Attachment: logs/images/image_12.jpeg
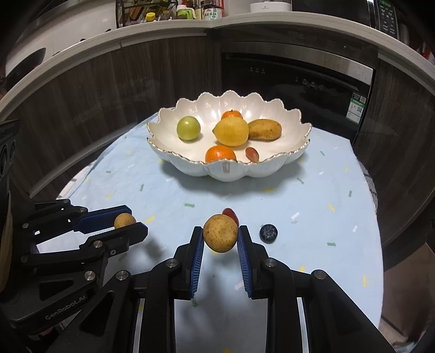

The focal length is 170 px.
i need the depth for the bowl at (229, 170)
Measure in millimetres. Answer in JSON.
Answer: {"result_mm": 189}
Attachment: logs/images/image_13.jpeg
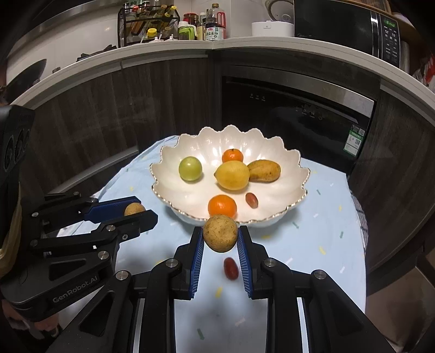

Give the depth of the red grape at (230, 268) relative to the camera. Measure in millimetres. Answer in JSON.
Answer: {"result_mm": 201}
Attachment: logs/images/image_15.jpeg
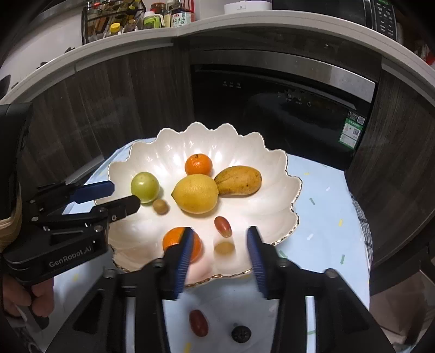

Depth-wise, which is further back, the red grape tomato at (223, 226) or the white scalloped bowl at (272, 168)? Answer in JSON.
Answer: {"result": "white scalloped bowl"}
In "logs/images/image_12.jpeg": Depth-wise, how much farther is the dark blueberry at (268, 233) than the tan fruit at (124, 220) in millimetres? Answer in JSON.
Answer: {"result_mm": 53}
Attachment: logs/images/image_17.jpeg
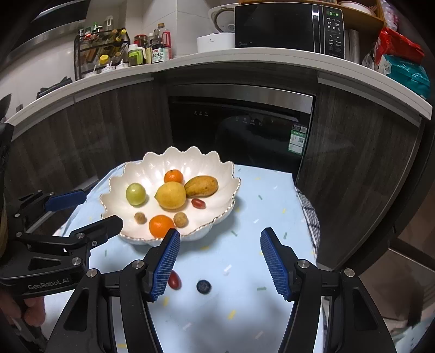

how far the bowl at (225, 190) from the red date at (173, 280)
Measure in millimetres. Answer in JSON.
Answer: {"result_mm": 203}
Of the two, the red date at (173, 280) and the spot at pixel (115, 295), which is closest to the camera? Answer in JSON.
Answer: {"result": "spot at pixel (115, 295)"}
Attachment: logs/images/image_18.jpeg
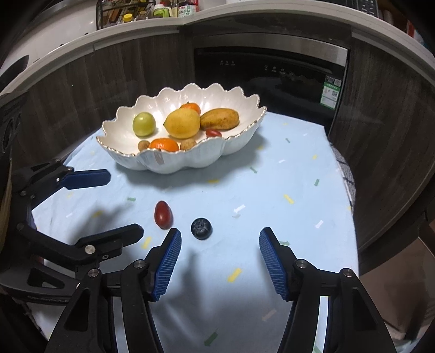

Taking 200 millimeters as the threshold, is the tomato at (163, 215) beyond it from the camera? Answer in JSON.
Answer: {"result": false}
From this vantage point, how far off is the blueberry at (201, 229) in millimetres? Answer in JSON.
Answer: {"result_mm": 161}
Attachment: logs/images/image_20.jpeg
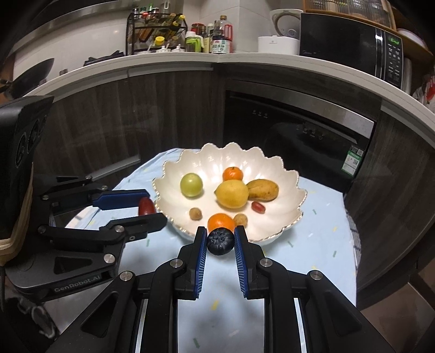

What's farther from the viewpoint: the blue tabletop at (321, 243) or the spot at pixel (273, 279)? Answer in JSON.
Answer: {"result": "blue tabletop at (321, 243)"}
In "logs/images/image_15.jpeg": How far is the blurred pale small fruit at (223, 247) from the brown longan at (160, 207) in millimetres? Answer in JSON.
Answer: {"result_mm": 110}
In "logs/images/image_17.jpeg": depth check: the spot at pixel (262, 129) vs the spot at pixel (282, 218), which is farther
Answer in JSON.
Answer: {"result": "spot at pixel (262, 129)"}
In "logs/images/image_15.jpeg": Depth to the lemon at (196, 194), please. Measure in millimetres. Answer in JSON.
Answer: {"result_mm": 209}
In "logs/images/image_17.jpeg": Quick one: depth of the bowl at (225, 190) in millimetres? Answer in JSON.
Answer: {"result_mm": 346}
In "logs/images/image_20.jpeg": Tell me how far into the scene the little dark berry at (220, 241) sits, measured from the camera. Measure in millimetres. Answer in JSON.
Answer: {"result_mm": 113}
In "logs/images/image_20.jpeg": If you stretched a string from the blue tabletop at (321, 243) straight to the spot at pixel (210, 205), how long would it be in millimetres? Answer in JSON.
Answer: {"result_mm": 234}
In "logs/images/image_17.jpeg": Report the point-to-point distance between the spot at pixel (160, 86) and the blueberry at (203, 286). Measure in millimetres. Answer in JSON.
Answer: {"result_mm": 769}
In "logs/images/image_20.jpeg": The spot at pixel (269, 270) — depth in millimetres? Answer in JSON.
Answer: {"result_mm": 72}
